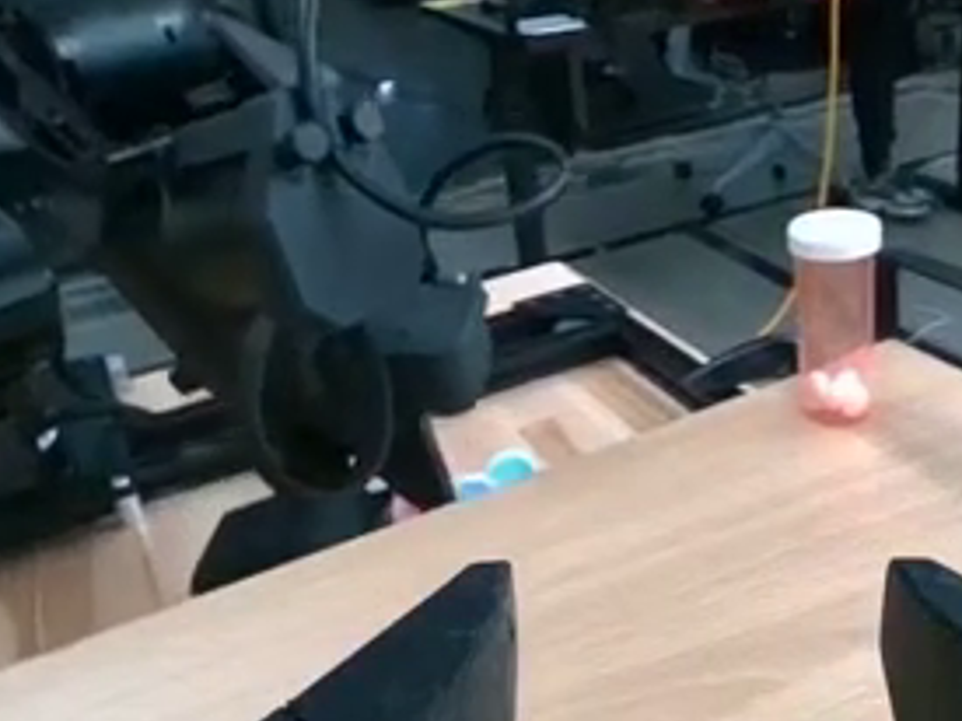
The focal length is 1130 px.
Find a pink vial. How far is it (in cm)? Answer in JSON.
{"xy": [841, 232], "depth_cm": 32.9}
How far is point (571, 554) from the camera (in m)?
0.304
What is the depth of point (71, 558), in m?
0.590
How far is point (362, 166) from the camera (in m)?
0.373
